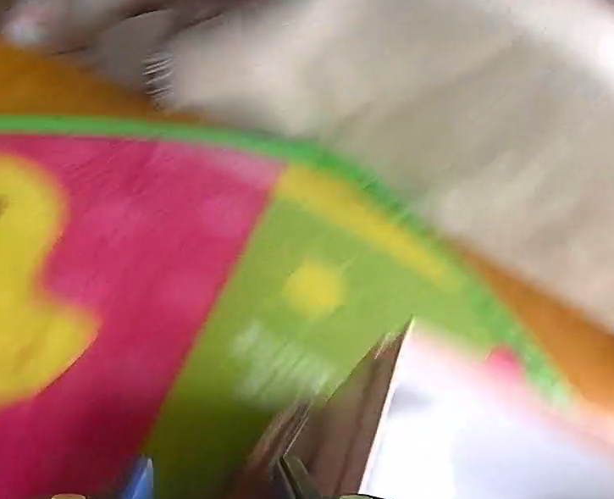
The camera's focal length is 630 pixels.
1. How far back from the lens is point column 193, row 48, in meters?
0.298 meters
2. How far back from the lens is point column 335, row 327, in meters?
0.270 meters
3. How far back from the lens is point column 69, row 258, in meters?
0.246 meters
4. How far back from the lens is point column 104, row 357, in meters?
0.226 meters
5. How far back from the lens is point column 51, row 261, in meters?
0.242 meters
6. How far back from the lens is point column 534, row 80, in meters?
0.280 meters
